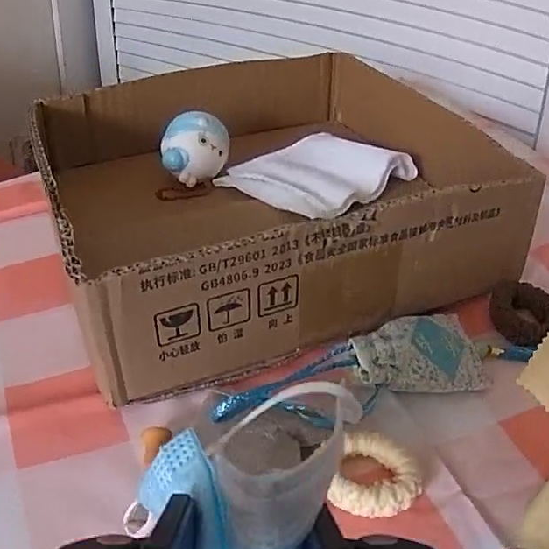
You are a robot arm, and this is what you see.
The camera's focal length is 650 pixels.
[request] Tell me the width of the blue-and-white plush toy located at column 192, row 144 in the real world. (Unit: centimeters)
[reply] 4.8 centimeters
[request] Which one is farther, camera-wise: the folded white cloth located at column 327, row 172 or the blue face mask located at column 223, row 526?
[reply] The folded white cloth
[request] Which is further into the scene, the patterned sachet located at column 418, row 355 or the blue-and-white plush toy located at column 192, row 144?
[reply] The blue-and-white plush toy
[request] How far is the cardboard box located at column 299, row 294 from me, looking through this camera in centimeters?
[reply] 29.7 centimeters
